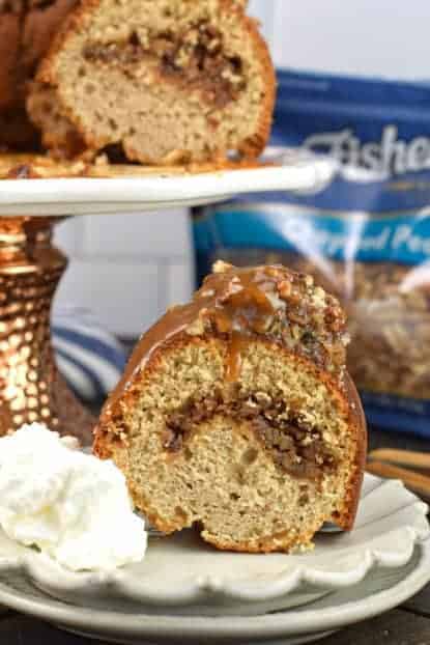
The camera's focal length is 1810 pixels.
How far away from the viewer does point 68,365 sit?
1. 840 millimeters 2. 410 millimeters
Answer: 1. 840 millimeters
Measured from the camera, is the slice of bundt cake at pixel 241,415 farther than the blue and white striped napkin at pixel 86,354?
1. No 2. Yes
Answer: 1. No
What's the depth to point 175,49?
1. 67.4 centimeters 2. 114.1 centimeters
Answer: 1. 67.4 centimeters
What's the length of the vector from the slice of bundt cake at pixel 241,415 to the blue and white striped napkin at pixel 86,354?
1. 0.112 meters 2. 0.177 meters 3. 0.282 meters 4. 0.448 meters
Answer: 3. 0.282 meters
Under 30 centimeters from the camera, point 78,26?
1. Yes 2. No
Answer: 2. No
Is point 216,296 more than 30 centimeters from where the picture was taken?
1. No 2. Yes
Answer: 2. Yes
